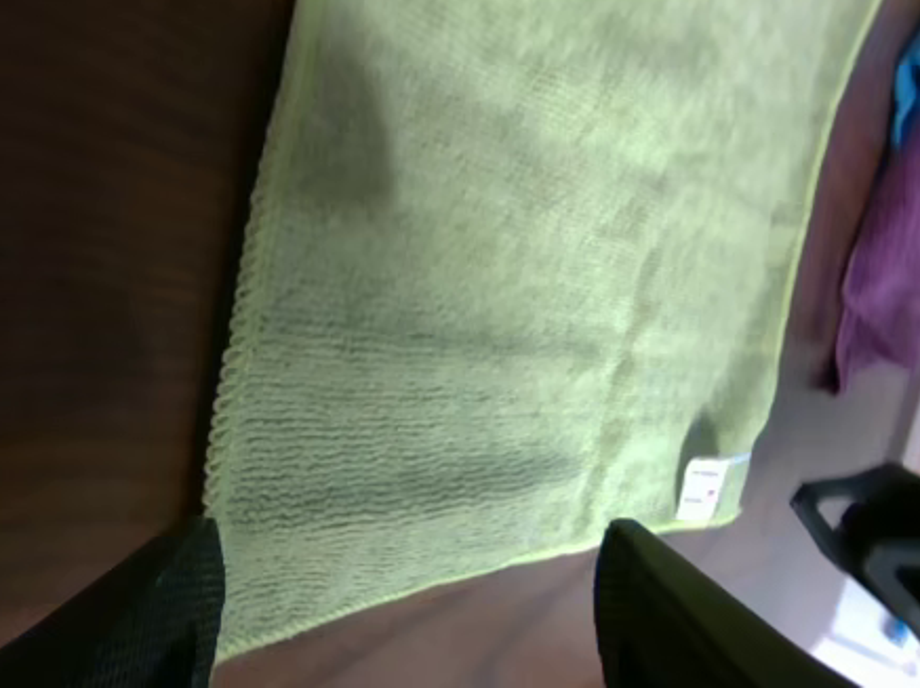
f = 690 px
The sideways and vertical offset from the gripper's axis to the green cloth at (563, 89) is 4.4cm right and 4.5cm up.
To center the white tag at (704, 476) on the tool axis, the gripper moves 13.9cm right and 13.4cm down.
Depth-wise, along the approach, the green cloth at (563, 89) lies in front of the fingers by 12.1cm.
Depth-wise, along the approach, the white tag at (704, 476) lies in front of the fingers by 17.7cm.
